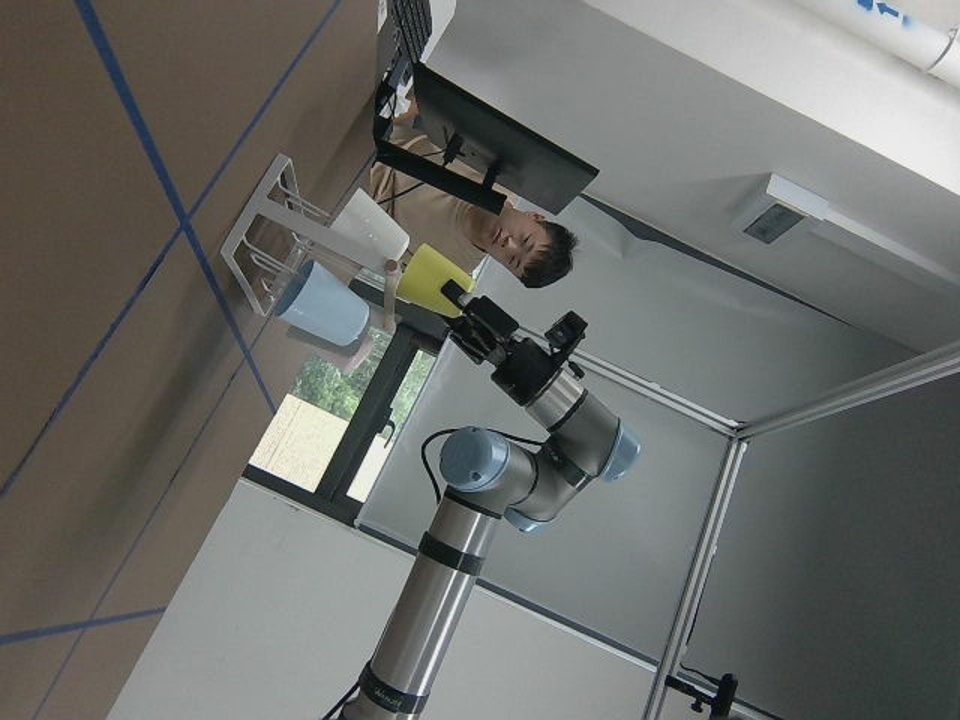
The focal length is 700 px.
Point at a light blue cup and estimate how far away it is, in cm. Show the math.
Location: (318, 303)
Edge pixels: (309, 332), (342, 283)
Size in the image = √((342 - 309)² + (332 - 283)²) = 59 px
True size ≈ 6.4 cm
Distance from the camera = focal length × true size / size in the image = 700 × 6.4 / 59 = 75.9 cm
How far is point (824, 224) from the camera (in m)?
2.611
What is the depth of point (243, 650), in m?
2.225
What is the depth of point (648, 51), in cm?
228.4
